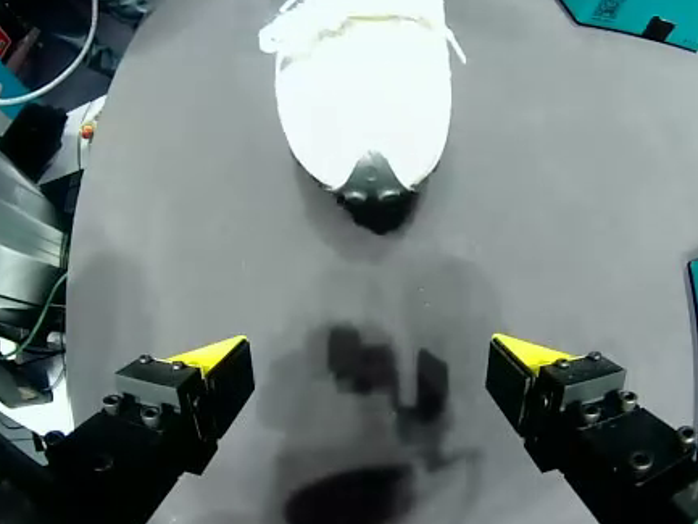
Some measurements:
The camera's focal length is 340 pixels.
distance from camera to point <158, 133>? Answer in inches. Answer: Approx. 11.8 inches
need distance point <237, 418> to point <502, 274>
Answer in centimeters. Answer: Approx. 22.6 centimeters
